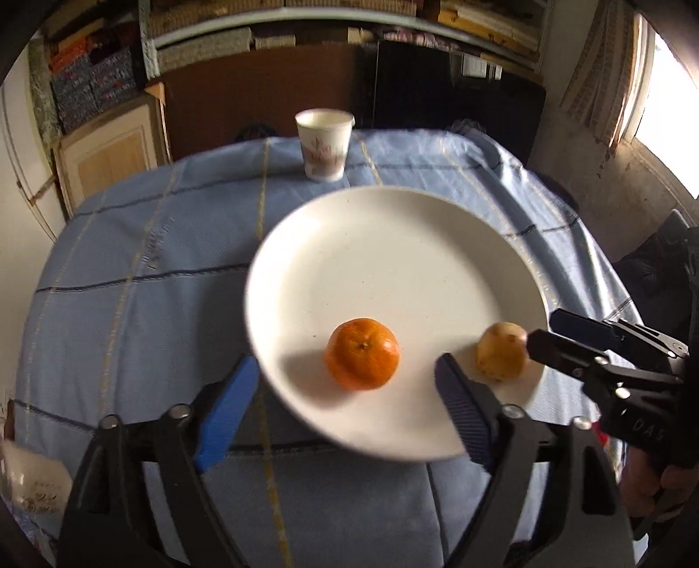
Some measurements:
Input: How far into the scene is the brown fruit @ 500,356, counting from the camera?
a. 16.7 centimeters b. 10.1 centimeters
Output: a
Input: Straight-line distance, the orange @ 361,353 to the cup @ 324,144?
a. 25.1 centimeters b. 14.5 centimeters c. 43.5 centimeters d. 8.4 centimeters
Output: a
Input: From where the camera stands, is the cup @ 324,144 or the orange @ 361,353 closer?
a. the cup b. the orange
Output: b
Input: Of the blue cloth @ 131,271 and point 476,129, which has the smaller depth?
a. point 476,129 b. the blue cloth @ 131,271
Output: b
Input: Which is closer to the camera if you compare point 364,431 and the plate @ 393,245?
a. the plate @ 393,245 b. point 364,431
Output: b
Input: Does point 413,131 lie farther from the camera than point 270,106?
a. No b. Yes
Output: a
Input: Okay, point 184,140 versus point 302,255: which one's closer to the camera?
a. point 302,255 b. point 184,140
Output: a
